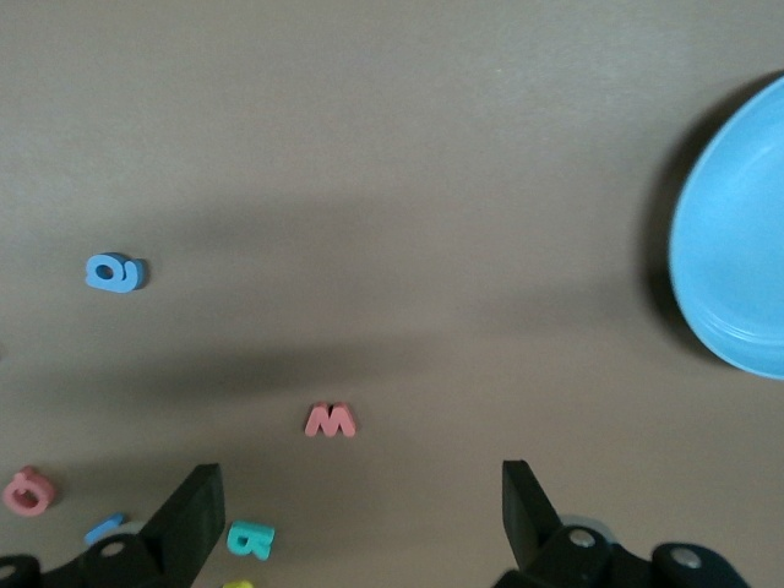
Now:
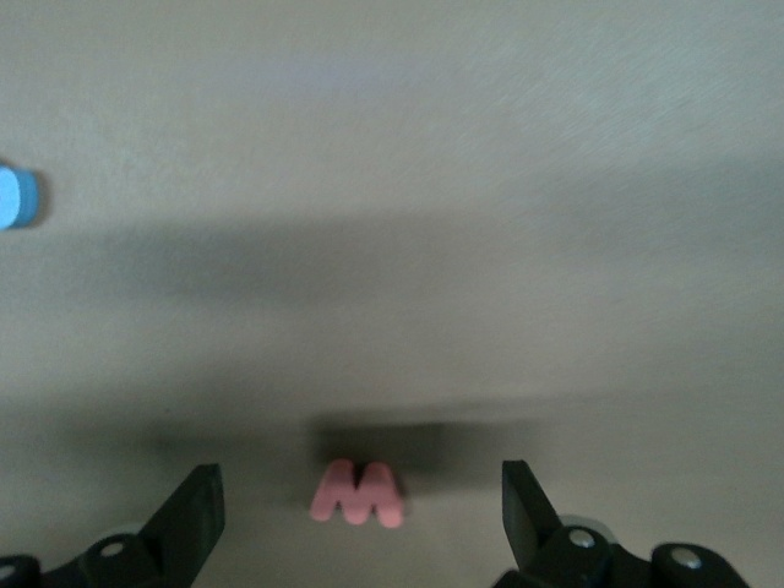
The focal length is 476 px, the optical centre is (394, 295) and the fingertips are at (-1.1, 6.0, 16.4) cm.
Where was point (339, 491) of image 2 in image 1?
[320, 419]
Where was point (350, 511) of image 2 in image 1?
[327, 430]
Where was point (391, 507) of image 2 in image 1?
[348, 425]
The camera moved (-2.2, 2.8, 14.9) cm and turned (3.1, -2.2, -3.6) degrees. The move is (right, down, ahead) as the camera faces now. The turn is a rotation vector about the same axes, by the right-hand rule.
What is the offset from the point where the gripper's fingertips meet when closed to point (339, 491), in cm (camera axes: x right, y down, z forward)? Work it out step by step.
Same point in image 1: (320, 419)
Lens distortion: small
Corrected for the turn = (320, 419) rotated by (-3.1, 2.2, 3.6) degrees = (329, 442)
Disparity in y = 442 - 491 = -49 px
Pixels from centre = 442 - 295 = 147 px
Depth = (focal length · move down - pixels from centre · move ahead) / disparity = (476 · 2.8 - 147 · 14.9) / (-49) = (1332.8 - 2190.3) / (-49) = -857.5 / (-49) = 17.5 cm
Right of the camera = (x - centre x) · depth / focal length = (339 - 394) · 17.5 / 476 = -2.0 cm
Down from the camera = (y - centre y) · depth / focal length = (491 - 295) · 17.5 / 476 = 7.2 cm
From the fingertips = (right, down, depth) - fingertips = (-2.0, 7.2, 17.5) - (-1.1, 6.0, 16.4) = (-0.9, 1.2, 1.1) cm
Would the fingertips close on that exact spot? maybe
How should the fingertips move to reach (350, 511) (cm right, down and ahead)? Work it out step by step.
Same point in image 1: (327, 430)
Lens distortion: small
Corrected for the turn = (327, 430) rotated by (-3.1, 2.2, 3.6) degrees = (335, 454)
Disparity in y = 454 - 511 = -57 px
Pixels from centre = 454 - 295 = 159 px
Depth = (focal length · move down - pixels from centre · move ahead) / disparity = (476 · 2.8 - 159 · 14.9) / (-57) = (1332.8 - 2369.1) / (-57) = -1036.3 / (-57) = 18.2 cm
Right of the camera = (x - centre x) · depth / focal length = (350 - 394) · 18.2 / 476 = -1.7 cm
Down from the camera = (y - centre y) · depth / focal length = (511 - 295) · 18.2 / 476 = 8.3 cm
From the fingertips = (right, down, depth) - fingertips = (-1.7, 8.3, 18.2) - (-1.1, 6.0, 16.4) = (-0.6, 2.3, 1.8) cm
Would the fingertips close on that exact spot? no
